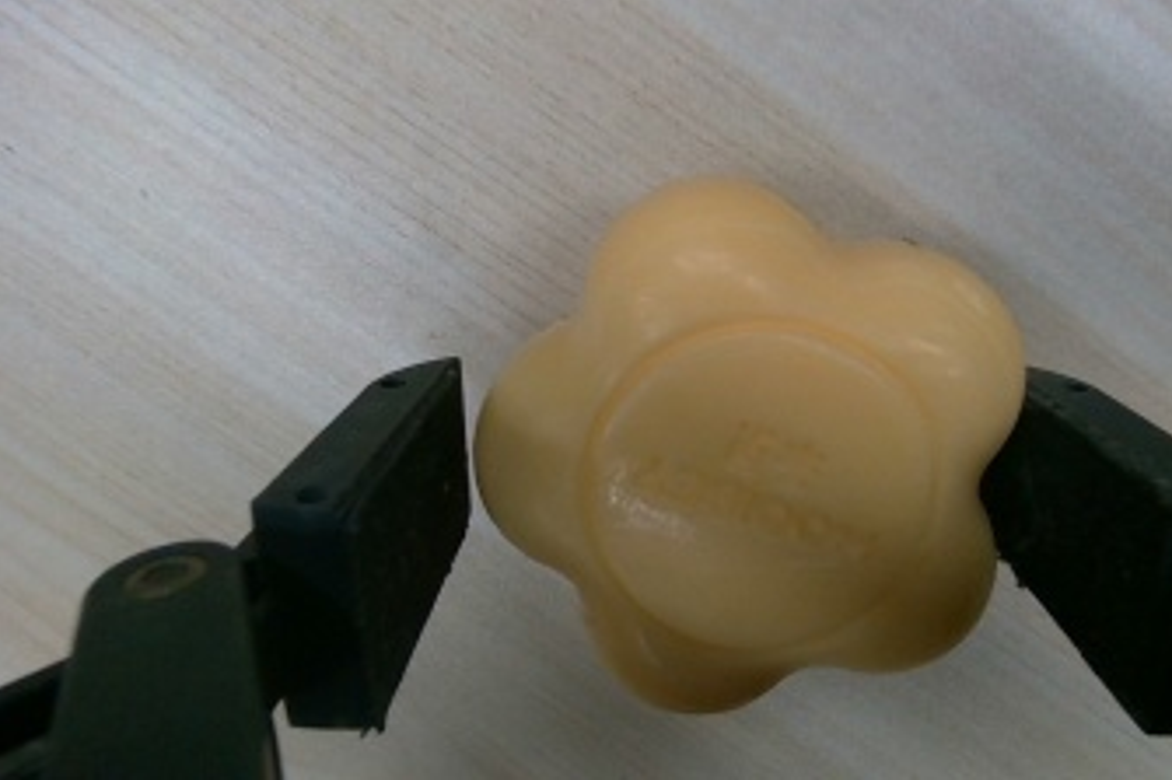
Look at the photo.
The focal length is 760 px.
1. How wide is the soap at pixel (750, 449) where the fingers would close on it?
5.5 cm
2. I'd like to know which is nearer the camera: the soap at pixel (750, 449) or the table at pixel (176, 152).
the soap
